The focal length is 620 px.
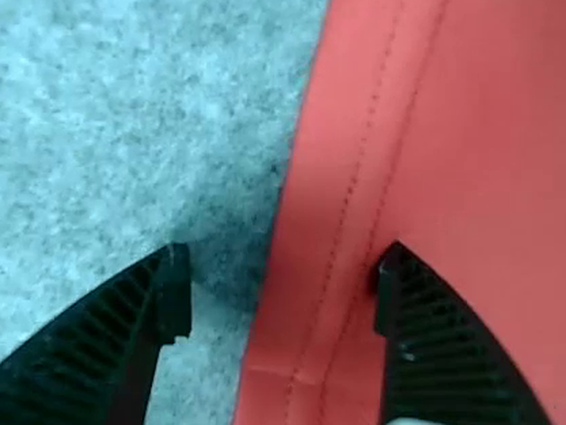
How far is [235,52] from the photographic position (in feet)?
0.33

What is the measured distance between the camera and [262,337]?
124 millimetres

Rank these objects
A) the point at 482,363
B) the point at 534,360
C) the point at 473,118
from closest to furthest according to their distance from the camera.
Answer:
the point at 482,363 < the point at 473,118 < the point at 534,360

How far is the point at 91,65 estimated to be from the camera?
0.328ft

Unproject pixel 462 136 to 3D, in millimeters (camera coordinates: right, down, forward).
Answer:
(31, -14, 113)

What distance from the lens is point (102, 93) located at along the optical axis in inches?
4.02

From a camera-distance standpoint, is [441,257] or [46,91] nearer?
[46,91]

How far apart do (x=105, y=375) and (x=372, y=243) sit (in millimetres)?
54

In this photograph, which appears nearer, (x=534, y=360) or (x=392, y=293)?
(x=392, y=293)

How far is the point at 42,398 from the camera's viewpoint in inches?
3.34

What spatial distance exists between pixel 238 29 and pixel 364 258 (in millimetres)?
48

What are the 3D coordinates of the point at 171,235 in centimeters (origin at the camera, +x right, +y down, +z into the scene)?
(-2.1, 0.4, 11.6)

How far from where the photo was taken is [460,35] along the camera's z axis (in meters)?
0.10

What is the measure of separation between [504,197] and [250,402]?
6.3cm

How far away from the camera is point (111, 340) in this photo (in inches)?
3.82

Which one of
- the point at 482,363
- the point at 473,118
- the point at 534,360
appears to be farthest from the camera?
the point at 534,360

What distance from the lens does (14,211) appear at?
0.11 meters

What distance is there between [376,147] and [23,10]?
0.06 metres

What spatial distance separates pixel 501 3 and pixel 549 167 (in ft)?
0.10

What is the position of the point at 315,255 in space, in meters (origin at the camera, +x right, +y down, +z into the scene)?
(0.006, 0.008, 0.117)

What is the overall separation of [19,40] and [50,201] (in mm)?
30

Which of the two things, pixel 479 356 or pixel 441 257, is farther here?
pixel 441 257

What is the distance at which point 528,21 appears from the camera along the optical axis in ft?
0.34
